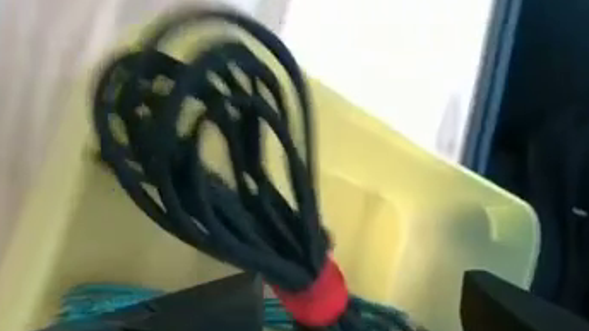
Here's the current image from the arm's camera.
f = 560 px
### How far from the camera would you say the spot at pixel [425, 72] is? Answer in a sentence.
The camera sees the spot at pixel [425, 72] at a depth of 28.6 cm.

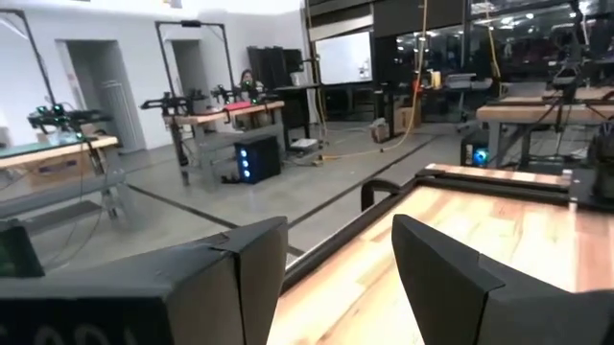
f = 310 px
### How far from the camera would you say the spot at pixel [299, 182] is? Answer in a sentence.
The camera sees the spot at pixel [299, 182] at a depth of 311.6 cm.

